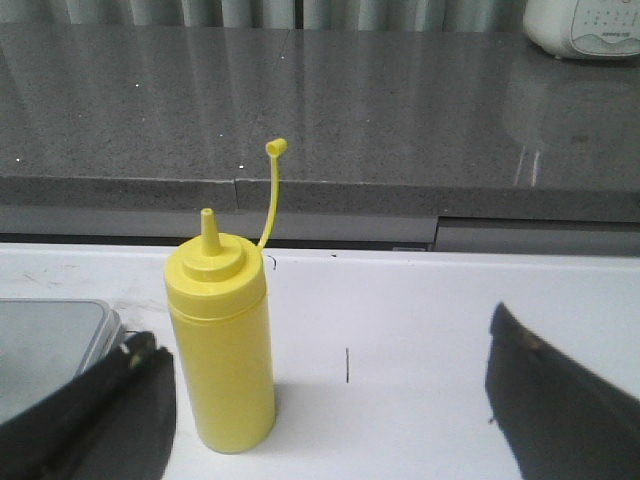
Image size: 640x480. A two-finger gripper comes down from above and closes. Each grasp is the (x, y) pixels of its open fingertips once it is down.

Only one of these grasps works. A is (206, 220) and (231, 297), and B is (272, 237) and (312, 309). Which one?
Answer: A

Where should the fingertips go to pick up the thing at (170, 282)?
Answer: [[148, 250], [277, 258]]

